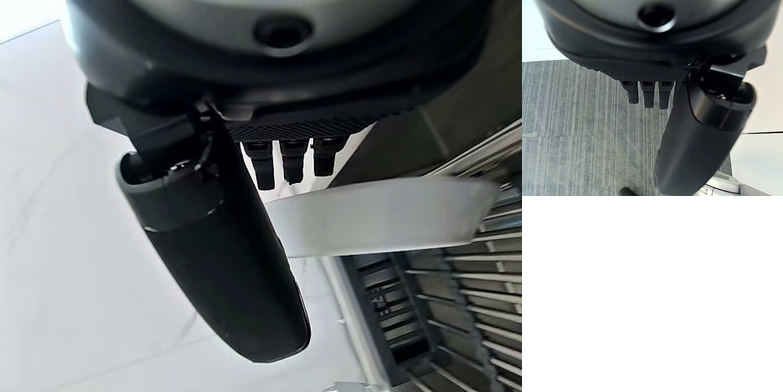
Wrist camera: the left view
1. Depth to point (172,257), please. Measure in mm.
60
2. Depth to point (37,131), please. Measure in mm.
552
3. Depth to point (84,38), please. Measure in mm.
44
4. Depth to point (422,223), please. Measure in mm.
107
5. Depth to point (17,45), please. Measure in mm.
589
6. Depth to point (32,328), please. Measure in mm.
484
